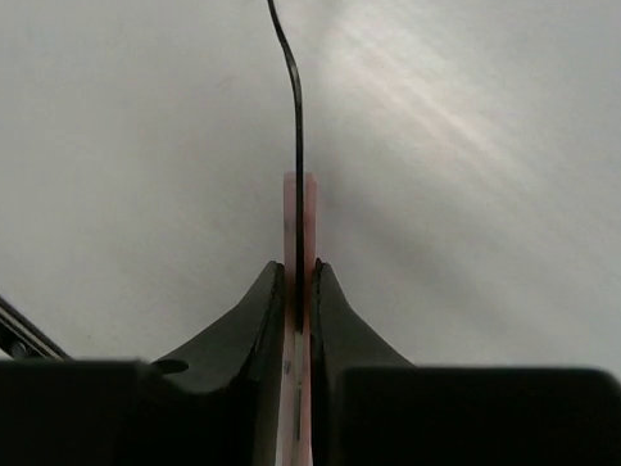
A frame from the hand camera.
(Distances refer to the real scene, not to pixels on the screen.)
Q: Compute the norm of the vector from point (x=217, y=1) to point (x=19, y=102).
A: 8.7 centimeters
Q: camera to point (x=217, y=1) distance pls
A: 18.2 centimeters
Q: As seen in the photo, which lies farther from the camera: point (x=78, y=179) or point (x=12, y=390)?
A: point (x=78, y=179)
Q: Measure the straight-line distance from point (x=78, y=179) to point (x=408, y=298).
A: 13.9 centimeters
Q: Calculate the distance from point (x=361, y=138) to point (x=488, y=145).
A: 4.8 centimeters
